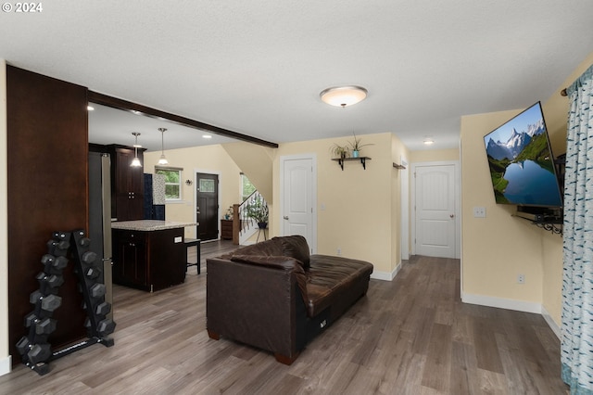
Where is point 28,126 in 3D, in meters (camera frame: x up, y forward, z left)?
(0.59, 2.48, 2.22)

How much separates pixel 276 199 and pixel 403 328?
354 cm

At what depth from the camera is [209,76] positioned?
265 centimetres

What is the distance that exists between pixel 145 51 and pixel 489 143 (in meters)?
3.56

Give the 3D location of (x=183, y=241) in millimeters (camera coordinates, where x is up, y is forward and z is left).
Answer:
(-714, 4859, 1825)

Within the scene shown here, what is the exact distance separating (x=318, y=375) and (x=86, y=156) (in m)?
2.87

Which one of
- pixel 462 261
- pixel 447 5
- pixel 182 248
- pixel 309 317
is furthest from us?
pixel 182 248

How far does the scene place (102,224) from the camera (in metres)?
3.15

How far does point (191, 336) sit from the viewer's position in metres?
3.00

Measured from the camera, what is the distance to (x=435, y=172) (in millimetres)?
6637

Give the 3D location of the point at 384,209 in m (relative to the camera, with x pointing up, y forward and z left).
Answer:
(-0.19, 4.93, -1.46)

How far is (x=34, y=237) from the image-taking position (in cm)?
251

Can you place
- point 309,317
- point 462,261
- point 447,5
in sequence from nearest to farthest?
point 447,5 < point 309,317 < point 462,261

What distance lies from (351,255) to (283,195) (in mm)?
1773

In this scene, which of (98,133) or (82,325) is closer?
(82,325)

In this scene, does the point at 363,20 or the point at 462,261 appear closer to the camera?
the point at 363,20

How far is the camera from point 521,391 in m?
2.12

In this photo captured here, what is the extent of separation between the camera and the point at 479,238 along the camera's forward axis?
383 centimetres

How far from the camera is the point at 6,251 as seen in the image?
2.35 m

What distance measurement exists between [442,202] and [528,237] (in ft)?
9.90

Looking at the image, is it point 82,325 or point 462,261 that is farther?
point 462,261

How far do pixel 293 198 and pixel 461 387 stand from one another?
4.13 meters

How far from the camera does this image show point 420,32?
193cm
